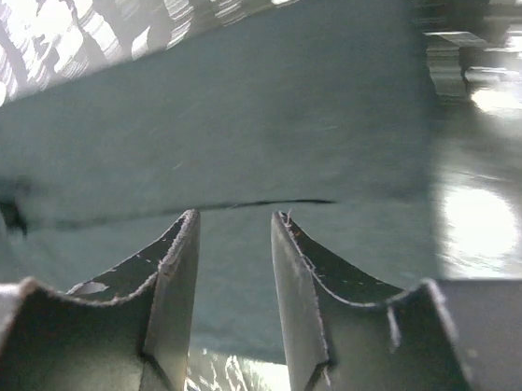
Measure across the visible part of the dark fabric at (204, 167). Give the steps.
Actual size ~ 24.9 cm
Opposite edges: (163, 52), (273, 360)
Size in pixels = sqrt((273 - 163)**2 + (360 - 52)**2) = 327 px
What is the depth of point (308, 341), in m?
0.08
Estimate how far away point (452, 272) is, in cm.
19.9
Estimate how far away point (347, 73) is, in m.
0.19
